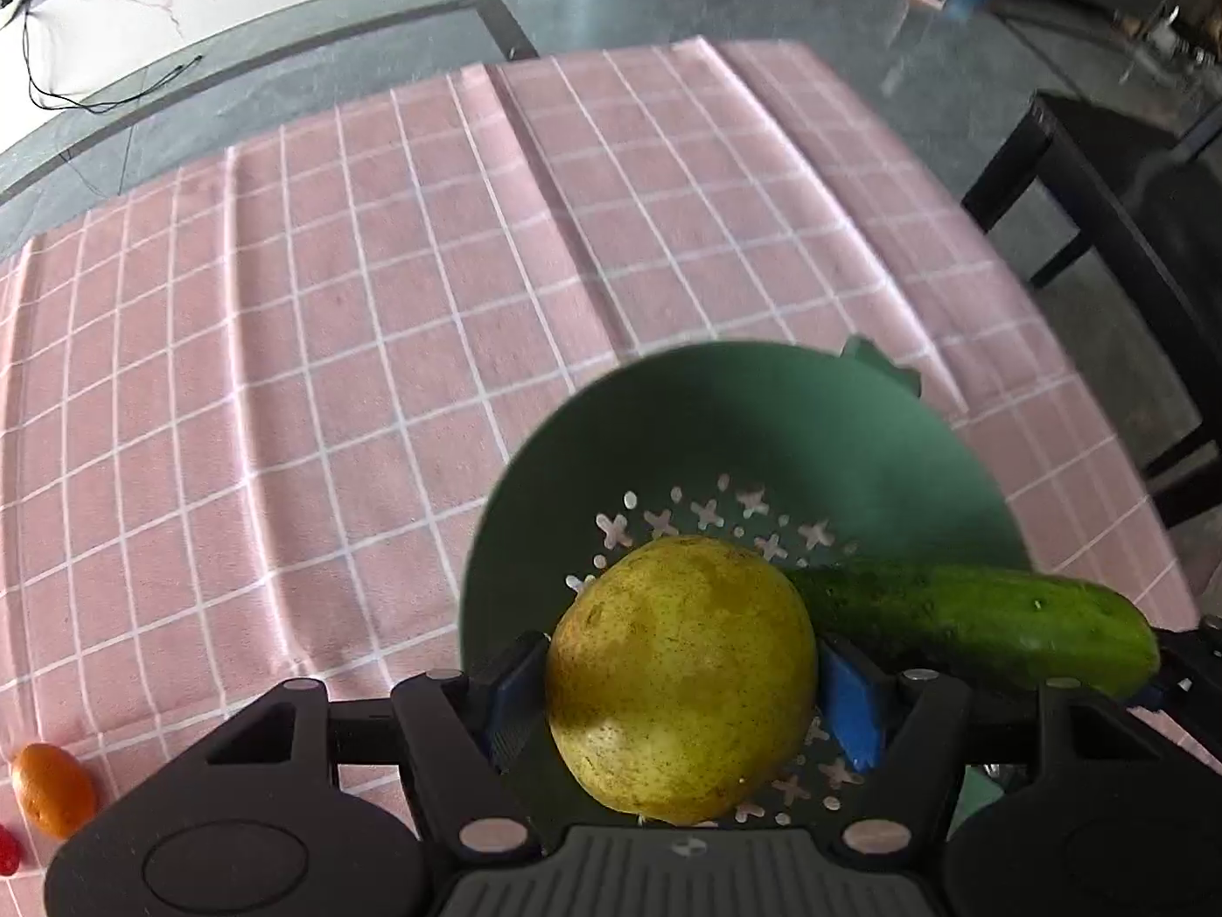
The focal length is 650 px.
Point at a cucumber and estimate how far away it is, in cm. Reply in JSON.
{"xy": [978, 623], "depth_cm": 13.7}
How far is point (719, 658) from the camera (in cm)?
11.7
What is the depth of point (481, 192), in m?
0.322
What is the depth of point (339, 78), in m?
0.872
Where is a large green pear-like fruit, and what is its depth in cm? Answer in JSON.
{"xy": [681, 662], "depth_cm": 11.7}
